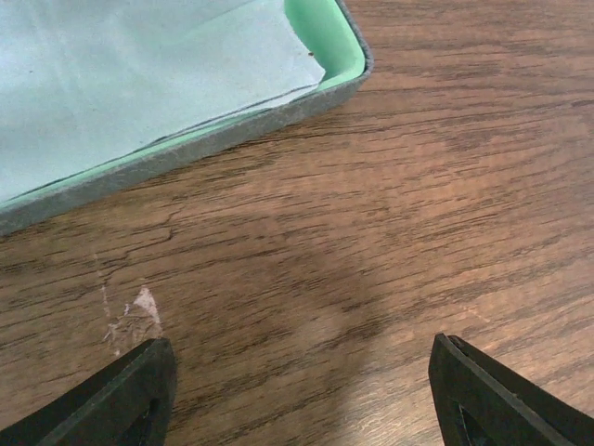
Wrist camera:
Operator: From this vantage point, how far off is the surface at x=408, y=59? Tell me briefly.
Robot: Maybe 14.1 cm.
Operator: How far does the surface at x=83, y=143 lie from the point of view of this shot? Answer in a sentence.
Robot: It's 9.6 cm away.
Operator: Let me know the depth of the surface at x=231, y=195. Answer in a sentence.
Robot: It's 11.2 cm away.
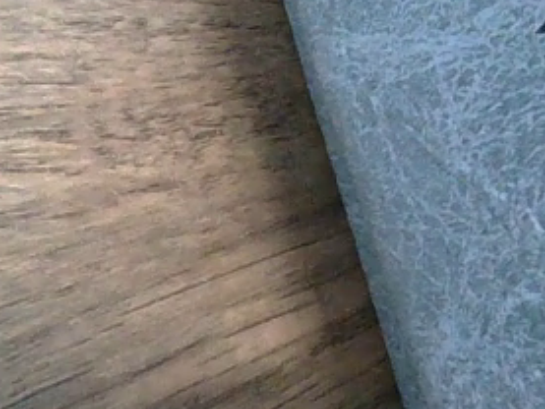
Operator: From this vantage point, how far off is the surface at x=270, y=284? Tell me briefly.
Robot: Maybe 11.0 cm.
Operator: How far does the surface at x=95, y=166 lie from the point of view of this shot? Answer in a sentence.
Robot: It's 9.8 cm away.
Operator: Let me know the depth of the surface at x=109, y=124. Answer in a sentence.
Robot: It's 10.1 cm away.
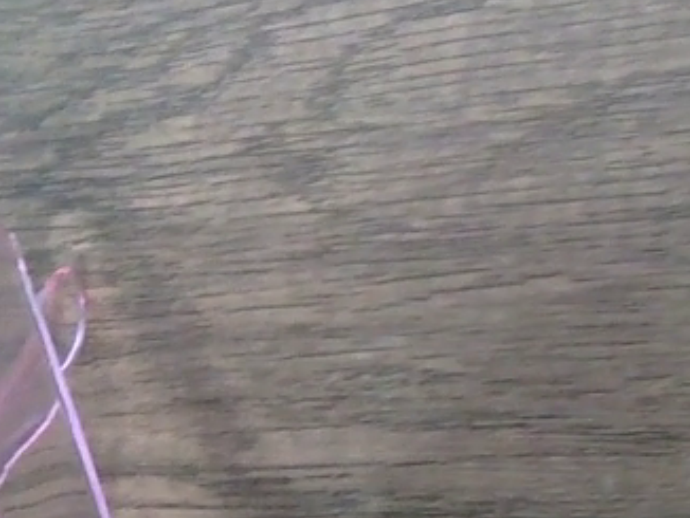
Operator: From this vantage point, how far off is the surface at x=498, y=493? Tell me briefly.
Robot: Maybe 10.0 cm.
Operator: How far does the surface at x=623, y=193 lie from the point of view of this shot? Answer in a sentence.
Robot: It's 10.4 cm away.
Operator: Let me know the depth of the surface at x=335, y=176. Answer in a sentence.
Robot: It's 12.0 cm away.
